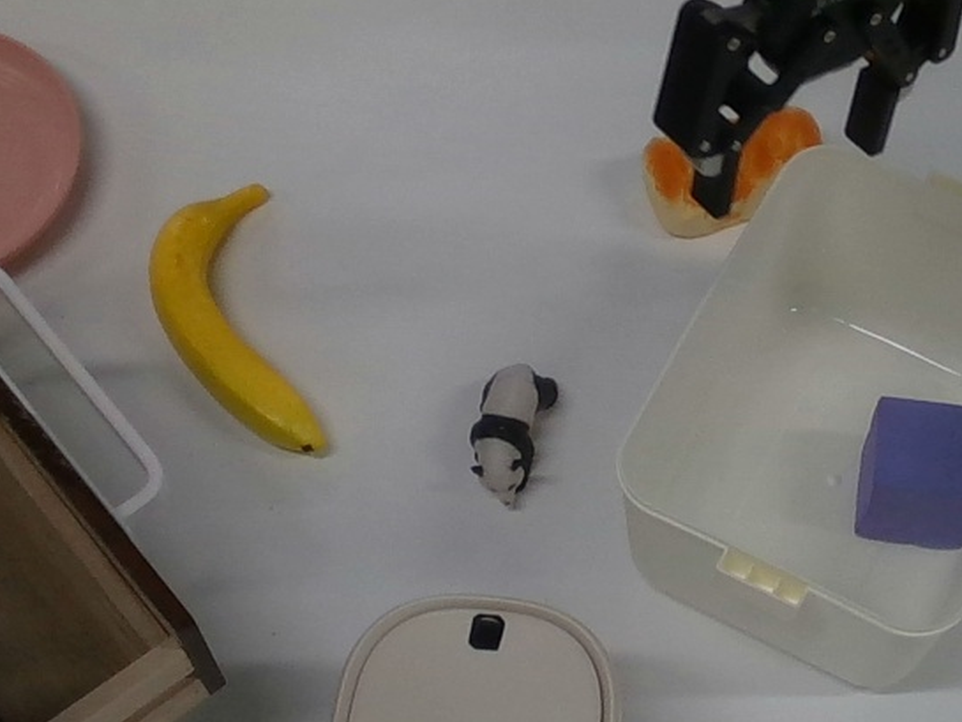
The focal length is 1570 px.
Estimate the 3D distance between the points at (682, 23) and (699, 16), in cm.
1.0
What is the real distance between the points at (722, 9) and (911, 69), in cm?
12.1
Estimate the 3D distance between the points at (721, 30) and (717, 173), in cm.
8.1
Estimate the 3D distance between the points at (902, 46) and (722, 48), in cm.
10.3
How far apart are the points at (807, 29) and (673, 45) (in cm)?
5.6
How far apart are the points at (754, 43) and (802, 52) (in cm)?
2.4
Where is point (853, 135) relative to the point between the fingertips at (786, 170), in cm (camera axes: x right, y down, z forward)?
3.3, -2.0, 1.8
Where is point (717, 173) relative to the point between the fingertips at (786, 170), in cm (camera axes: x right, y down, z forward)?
-3.4, 1.0, -4.1
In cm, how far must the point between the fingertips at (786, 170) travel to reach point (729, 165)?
5.5
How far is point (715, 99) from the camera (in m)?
0.63
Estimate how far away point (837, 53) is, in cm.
66.3
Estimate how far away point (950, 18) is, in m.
0.69
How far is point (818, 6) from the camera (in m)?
0.63
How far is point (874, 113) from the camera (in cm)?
71.9
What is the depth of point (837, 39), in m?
0.64
